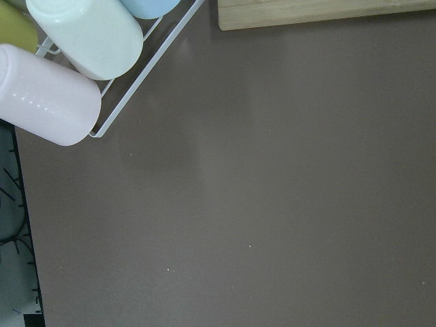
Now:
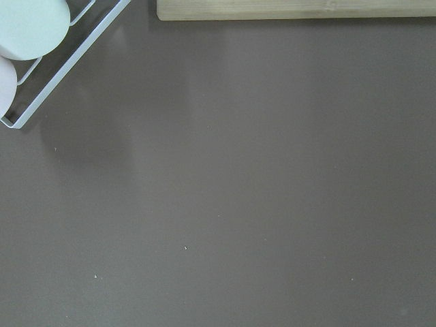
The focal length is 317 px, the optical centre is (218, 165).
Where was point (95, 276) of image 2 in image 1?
[168, 269]
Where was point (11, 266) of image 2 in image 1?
[97, 257]
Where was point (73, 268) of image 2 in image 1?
[149, 261]
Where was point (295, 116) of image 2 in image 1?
[359, 116]
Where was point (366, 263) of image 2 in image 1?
out of view
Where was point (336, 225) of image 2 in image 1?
[404, 227]
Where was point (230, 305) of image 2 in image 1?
[294, 302]
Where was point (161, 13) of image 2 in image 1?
[222, 24]
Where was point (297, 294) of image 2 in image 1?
[362, 295]
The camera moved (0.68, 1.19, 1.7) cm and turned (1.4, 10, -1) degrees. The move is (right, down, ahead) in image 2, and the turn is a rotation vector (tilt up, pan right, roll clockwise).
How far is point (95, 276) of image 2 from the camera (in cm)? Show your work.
Same point in image 1: (168, 269)
Lens distortion: small
With the camera's turn undone = (168, 269) rotated by (-1.4, -10, 1) degrees = (106, 281)
Disparity in x = 106 - 95 = 11 px
Pixels from centre = 106 - 218 = -112 px
Depth = (focal length * move right - pixels from centre * move ahead) / disparity = (317 * 0.68 - (-112) * 1.7) / 11 = (215.56 - (-190.4)) / 11 = 405.96 / 11 = 36.9 cm
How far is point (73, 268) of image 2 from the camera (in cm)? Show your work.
Same point in image 1: (149, 261)
Lens distortion: small
With the camera's turn undone = (149, 261) rotated by (-1.4, -10, 1) degrees = (85, 273)
Disparity in x = 85 - 73 = 12 px
Pixels from centre = 85 - 218 = -133 px
Depth = (focal length * move right - pixels from centre * move ahead) / disparity = (317 * 0.68 - (-133) * 1.7) / 12 = (215.56 - (-226.1)) / 12 = 441.66 / 12 = 36.8 cm
